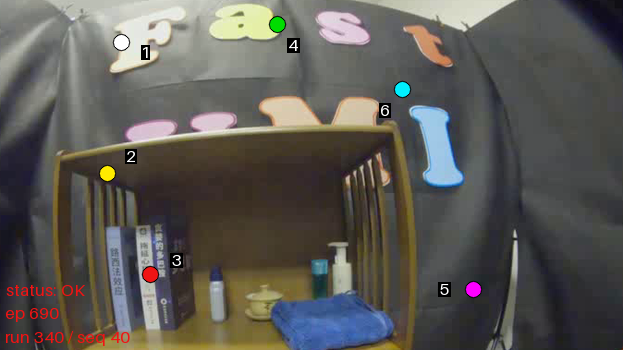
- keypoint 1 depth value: 82.8 centimeters
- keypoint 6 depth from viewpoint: 95.0 centimeters
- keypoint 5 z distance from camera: 82.6 centimeters
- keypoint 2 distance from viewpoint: 49.4 centimeters
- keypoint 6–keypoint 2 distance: 89.2 centimeters
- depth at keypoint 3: 50.4 centimeters
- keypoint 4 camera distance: 93.1 centimeters
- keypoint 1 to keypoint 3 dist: 93.0 centimeters
